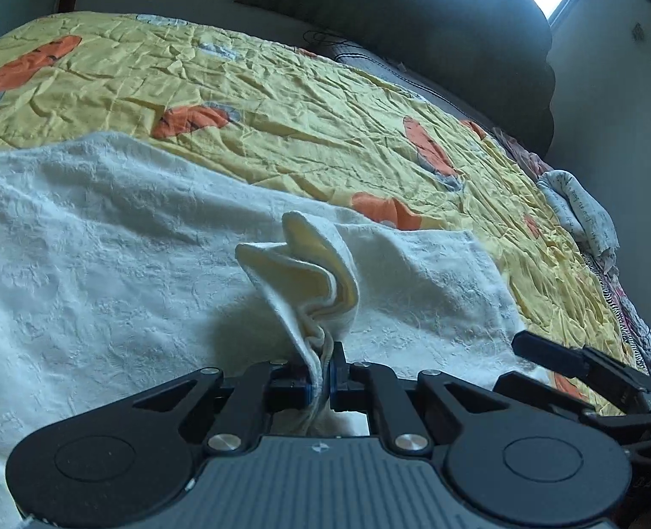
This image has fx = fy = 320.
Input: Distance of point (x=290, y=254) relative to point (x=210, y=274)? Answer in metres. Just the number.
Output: 0.053
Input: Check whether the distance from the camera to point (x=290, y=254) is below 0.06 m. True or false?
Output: false
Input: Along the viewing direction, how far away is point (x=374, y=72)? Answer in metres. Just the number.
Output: 0.817
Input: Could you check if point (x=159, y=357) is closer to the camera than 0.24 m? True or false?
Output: true
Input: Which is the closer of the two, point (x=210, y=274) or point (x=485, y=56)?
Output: point (x=210, y=274)
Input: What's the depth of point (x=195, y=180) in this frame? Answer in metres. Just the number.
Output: 0.182
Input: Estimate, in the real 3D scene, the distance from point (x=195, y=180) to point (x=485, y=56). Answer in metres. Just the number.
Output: 1.617
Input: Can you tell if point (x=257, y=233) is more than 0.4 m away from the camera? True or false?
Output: false
